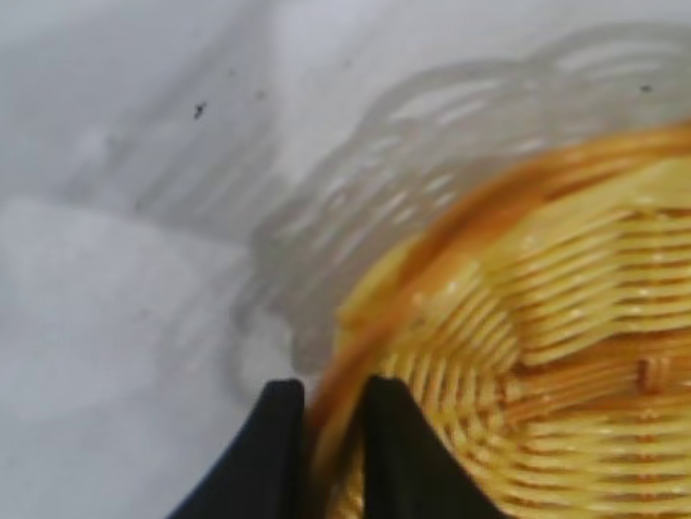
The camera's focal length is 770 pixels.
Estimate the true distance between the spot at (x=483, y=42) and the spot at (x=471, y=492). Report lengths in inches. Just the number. 2.8
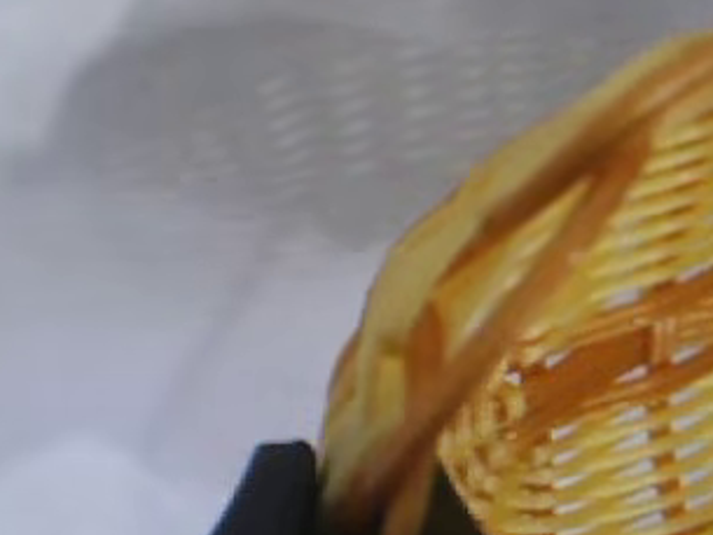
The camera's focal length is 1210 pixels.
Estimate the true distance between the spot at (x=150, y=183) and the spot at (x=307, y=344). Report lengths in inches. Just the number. 1.8
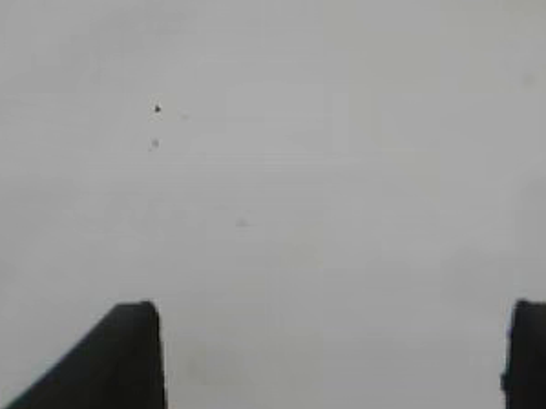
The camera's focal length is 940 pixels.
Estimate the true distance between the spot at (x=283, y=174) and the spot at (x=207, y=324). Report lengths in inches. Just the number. 3.0
